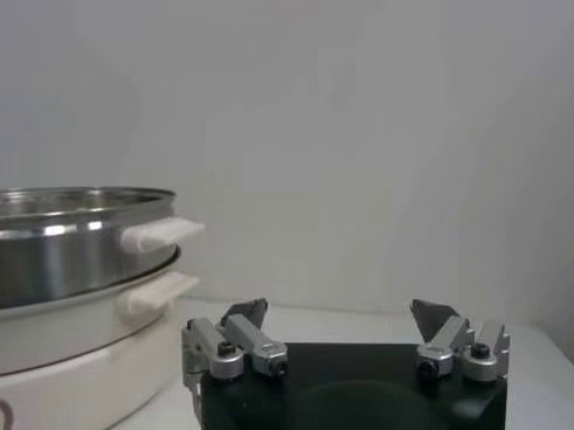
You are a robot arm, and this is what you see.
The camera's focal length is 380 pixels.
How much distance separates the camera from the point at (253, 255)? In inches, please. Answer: Its depth is about 27.0in.
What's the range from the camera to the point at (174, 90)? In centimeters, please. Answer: 69.7cm, roughly.
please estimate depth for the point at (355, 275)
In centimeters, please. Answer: It's about 63.4cm away.
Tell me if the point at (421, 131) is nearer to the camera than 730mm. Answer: Yes.
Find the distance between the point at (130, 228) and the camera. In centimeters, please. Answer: Looks like 37.6cm.
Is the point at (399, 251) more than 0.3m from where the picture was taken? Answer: Yes.
